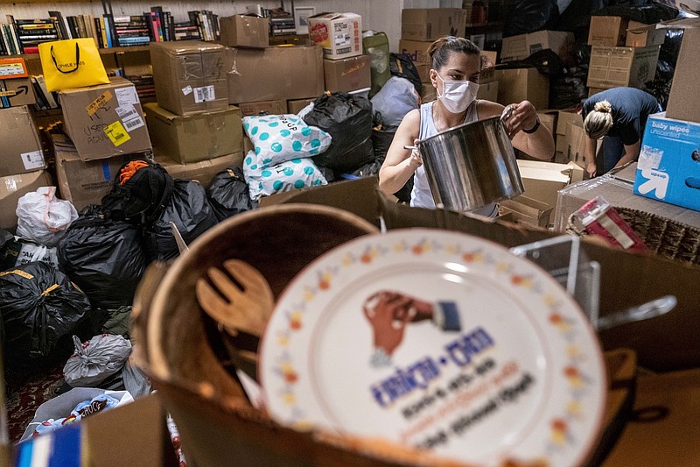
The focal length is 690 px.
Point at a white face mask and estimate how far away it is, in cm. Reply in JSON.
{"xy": [458, 95], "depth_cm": 247.5}
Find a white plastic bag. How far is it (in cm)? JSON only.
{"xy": [283, 138], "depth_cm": 387.6}
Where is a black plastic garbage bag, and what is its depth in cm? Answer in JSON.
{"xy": [103, 258], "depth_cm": 342.0}
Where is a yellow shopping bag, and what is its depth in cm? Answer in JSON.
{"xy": [72, 64], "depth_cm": 351.0}
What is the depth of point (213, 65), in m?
3.828
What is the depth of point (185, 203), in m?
3.627
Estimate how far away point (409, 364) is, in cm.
134.7
